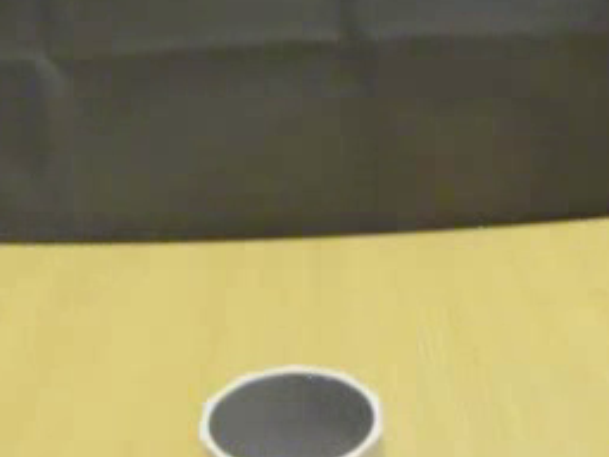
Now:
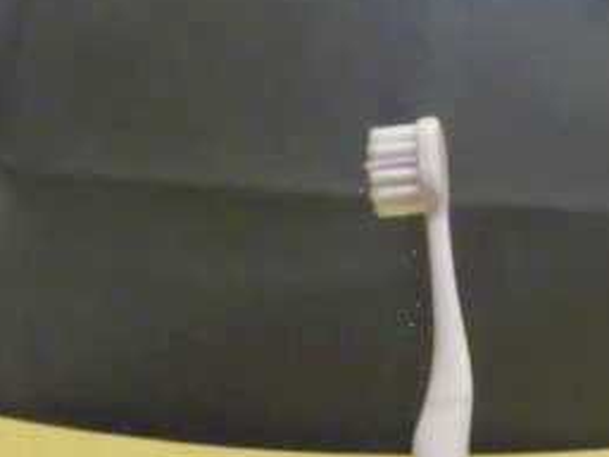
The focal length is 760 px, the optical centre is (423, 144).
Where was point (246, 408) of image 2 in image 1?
[261, 210]
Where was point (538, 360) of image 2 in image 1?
[480, 156]
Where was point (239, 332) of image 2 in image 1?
[248, 153]
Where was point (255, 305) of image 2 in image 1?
[257, 133]
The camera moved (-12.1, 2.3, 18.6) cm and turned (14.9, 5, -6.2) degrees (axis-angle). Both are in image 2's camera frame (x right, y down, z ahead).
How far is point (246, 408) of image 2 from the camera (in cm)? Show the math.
Same point in image 1: (261, 210)
Lens distortion: too large to triangulate
Estimated depth: about 56.0 cm
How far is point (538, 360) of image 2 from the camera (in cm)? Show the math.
Same point in image 1: (480, 156)
Lens distortion: too large to triangulate
Estimated depth: about 58.6 cm
